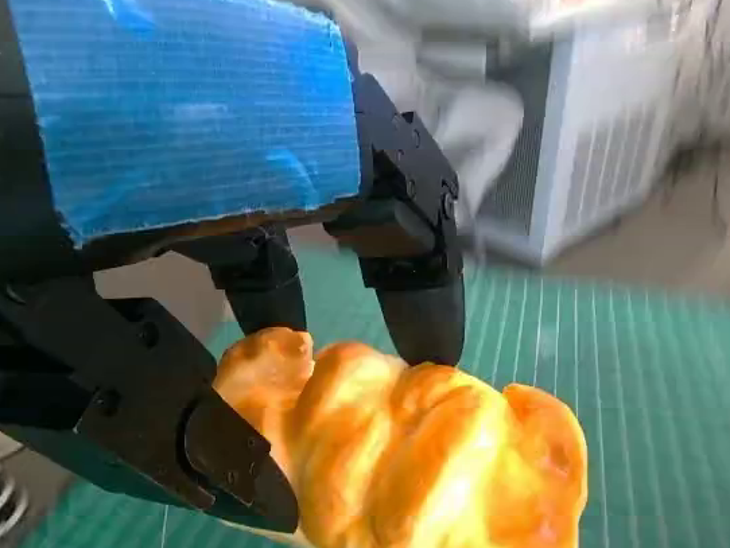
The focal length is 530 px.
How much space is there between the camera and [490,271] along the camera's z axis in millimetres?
339

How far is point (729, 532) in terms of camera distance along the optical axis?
7.30 inches

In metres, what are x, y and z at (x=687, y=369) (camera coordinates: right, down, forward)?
(0.157, 0.047, 0.256)

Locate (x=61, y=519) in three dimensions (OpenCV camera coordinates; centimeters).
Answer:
(-11.7, 9.5, 19.9)

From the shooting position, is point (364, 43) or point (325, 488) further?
point (364, 43)

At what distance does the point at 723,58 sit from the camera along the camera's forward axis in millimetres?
1745

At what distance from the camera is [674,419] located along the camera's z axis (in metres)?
0.23

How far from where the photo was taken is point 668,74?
1.58 meters

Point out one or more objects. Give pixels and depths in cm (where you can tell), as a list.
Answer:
- bread [430, 474]
- mat [686, 399]: 24.0 cm

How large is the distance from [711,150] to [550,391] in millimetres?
2268

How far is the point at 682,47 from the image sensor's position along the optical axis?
1.54 m

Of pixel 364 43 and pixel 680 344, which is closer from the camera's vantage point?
pixel 680 344

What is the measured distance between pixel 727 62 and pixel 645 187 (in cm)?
48.0

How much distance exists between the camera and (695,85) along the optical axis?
172.7 centimetres

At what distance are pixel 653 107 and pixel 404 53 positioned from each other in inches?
37.06

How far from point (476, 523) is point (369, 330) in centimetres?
18.2

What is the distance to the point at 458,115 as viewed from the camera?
1.23 m
